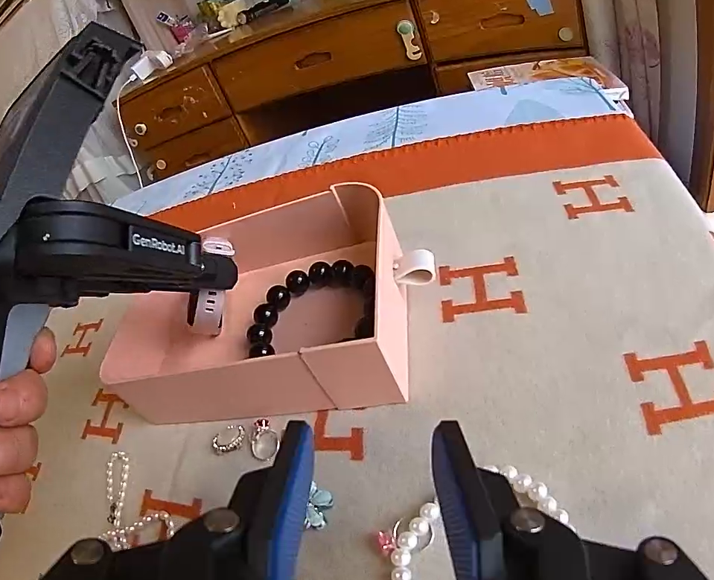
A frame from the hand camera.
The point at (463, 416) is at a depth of 7.8 in.
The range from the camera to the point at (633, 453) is 6.1 in.
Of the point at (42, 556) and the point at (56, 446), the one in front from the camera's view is the point at (42, 556).
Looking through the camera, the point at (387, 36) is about 33.6 in away.
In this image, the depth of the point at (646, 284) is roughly 8.2 in.
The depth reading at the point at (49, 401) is 12.6 in.
